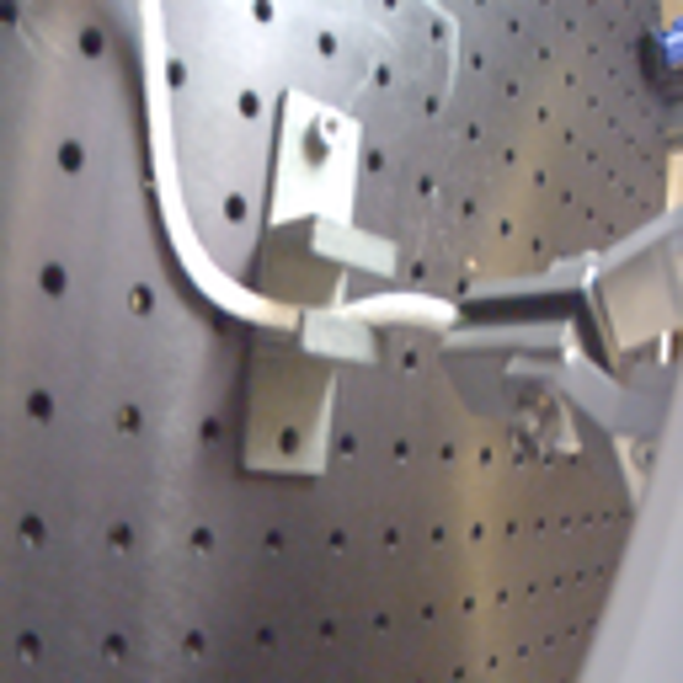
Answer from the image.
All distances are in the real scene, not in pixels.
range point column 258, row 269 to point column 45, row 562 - 86 mm
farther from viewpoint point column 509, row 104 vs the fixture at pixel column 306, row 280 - point column 509, row 104
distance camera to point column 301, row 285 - 165 mm
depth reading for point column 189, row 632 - 158 mm
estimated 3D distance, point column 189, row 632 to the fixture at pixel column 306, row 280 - 88 mm
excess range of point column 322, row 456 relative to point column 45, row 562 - 45 mm
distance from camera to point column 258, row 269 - 162 mm
